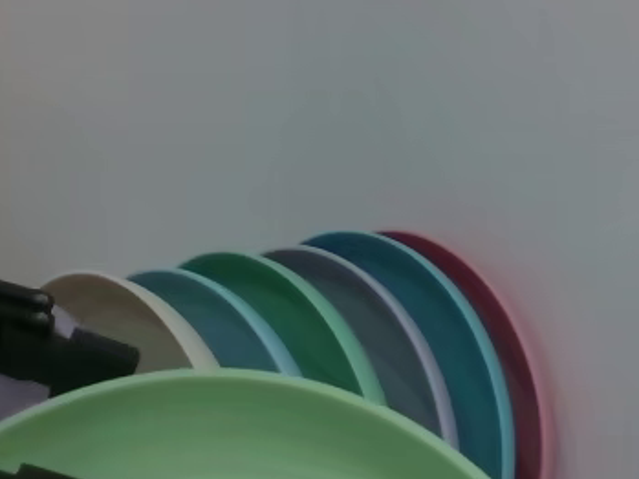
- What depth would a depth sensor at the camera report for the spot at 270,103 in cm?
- 59.3 centimetres.
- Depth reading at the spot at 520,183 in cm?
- 49.3 centimetres.
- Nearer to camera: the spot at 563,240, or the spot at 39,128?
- The spot at 563,240.
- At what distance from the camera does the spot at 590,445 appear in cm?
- 49.0 centimetres.
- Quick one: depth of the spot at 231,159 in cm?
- 62.2 centimetres.
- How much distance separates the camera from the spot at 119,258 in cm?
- 70.6 centimetres.
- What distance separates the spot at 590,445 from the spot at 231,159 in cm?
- 25.5 centimetres.
